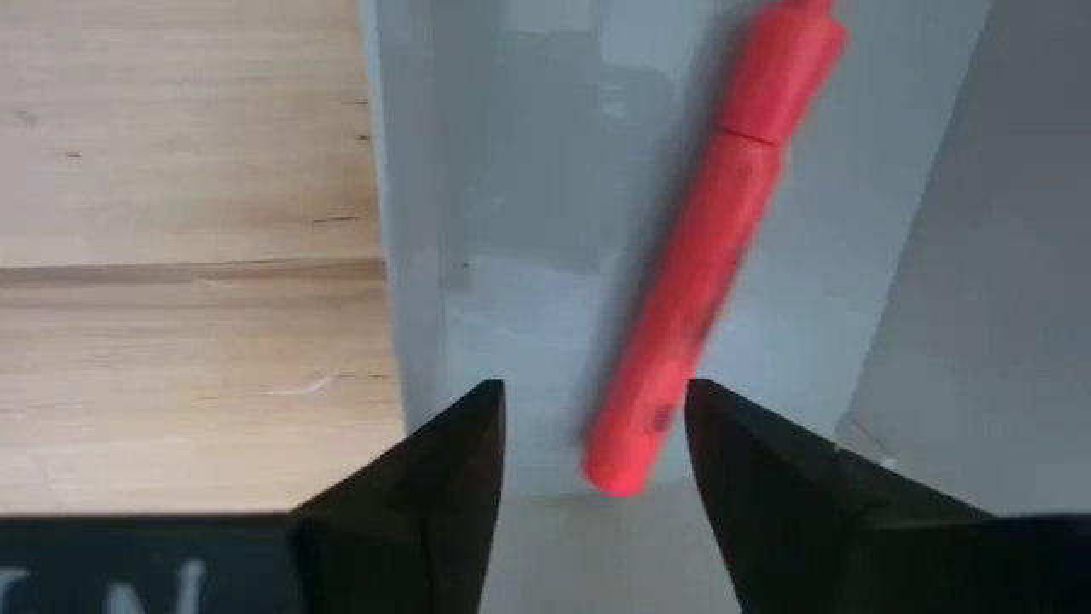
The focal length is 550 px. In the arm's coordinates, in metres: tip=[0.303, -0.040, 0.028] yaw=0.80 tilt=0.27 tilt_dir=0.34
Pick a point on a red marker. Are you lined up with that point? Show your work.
Red marker: at (708, 256)
Spot straight below the gripper: (559, 330)
Gap right in the image ~ 0.031 m
Gap up in the image ~ 0.021 m
Image right, in the arm's axes = (cos(yaw), sin(yaw)) = (cos(0.80), sin(0.80)) = (0.697, 0.717)
Image up, in the arm's axes = (-sin(yaw), cos(yaw)) = (-0.717, 0.697)
Move = gap right * image right + gap up * image up = 0.031 * (0.697, 0.717) + 0.021 * (-0.717, 0.697) = (0.007, 0.037) m
New position = tip + move = (0.303, -0.040) + (0.007, 0.037) = (0.310, -0.003) m
Length of the move = sqrt(0.007**2 + 0.037**2) = 0.038 m
Lined up (within 0.02 m)? 0.038 >= 0.02, so no
